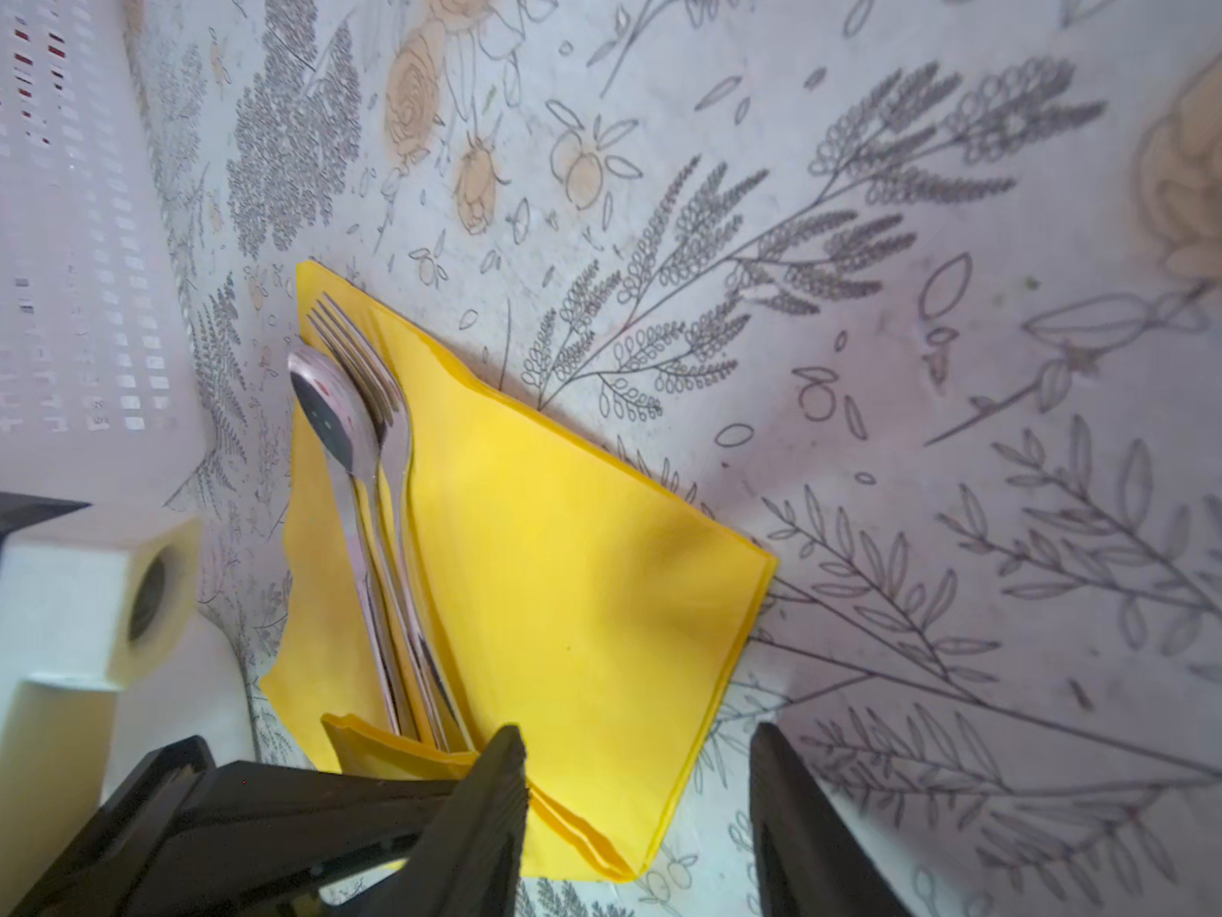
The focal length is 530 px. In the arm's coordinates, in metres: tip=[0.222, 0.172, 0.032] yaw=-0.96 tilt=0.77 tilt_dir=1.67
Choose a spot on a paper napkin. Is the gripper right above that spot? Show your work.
Paper napkin: at (562, 585)
Going straight down, the gripper lands at: (693, 706)
Gap right in the picture ≈ -0.036 m
Gap up in the picture ≈ 0.017 m
Picture right, in the arm's axes = (cos(yaw), sin(yaw)) = (cos(-0.96), sin(-0.96)) = (0.574, -0.819)
Picture up, in the arm's axes = (-sin(yaw), cos(yaw)) = (0.819, 0.574)
Move = gap right * picture right + gap up * picture up = -0.036 * (0.574, -0.819) + 0.017 * (0.819, 0.574) = (-0.007, 0.039) m
New position = tip + move = (0.222, 0.172) + (-0.007, 0.039) = (0.215, 0.211) m
Length of the move = sqrt((-0.007)^2 + 0.039^2) = 0.040 m
Lined up (within 0.02 m)? 0.040 >= 0.02, so no
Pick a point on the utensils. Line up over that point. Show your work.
Utensils: at (395, 456)
Going straight down, the gripper lands at: (693, 706)
Gap right in the picture ≈ -0.111 m
Gap up in the picture ≈ 0.041 m
Picture right, in the arm's axes = (cos(yaw), sin(yaw)) = (cos(-0.96), sin(-0.96)) = (0.574, -0.819)
Picture up, in the arm's axes = (-sin(yaw), cos(yaw)) = (0.819, 0.574)
Move = gap right * picture right + gap up * picture up = -0.111 * (0.574, -0.819) + 0.041 * (0.819, 0.574) = (-0.030, 0.114) m
New position = tip + move = (0.222, 0.172) + (-0.030, 0.114) = (0.192, 0.286) m
Length of the move = sqrt((-0.030)^2 + 0.114^2) = 0.118 m
Lined up already (within 0.02 m)? 0.118 >= 0.02, so no
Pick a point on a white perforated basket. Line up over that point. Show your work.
White perforated basket: at (18, 244)
Going straight down, the gripper lands at: (693, 706)
Gap right in the picture ≈ -0.325 m
Gap up in the picture ≈ 0.124 m
Picture right, in the arm's axes = (cos(yaw), sin(yaw)) = (cos(-0.96), sin(-0.96)) = (0.574, -0.819)
Picture up, in the arm's axes = (-sin(yaw), cos(yaw)) = (0.819, 0.574)
Move = gap right * picture right + gap up * picture up = -0.325 * (0.574, -0.819) + 0.124 * (0.819, 0.574) = (-0.085, 0.337) m
New position = tip + move = (0.222, 0.172) + (-0.085, 0.337) = (0.137, 0.509) m
Length of the move = sqrt((-0.085)^2 + 0.337^2) = 0.348 m
Lined up already (within 0.02 m)? 0.348 >= 0.02, so no
